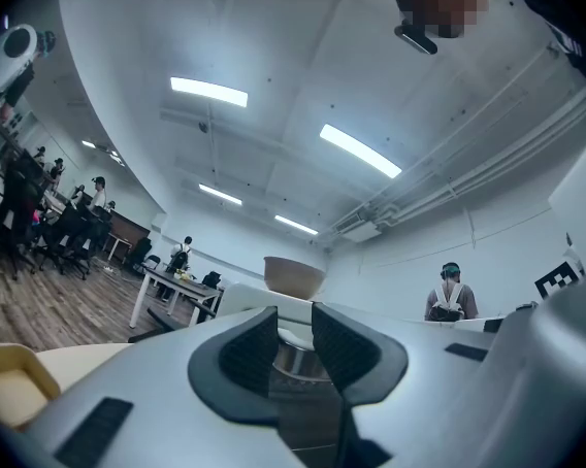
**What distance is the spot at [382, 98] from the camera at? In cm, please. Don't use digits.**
one hundred fifty-six centimetres

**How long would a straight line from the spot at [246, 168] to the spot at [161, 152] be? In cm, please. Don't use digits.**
two hundred nine centimetres

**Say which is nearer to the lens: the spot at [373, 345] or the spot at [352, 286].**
the spot at [373, 345]

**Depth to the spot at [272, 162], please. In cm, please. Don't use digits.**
three hundred centimetres

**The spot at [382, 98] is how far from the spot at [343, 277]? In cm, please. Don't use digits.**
four hundred one centimetres

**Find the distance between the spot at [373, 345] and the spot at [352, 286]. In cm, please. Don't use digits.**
four hundred six centimetres

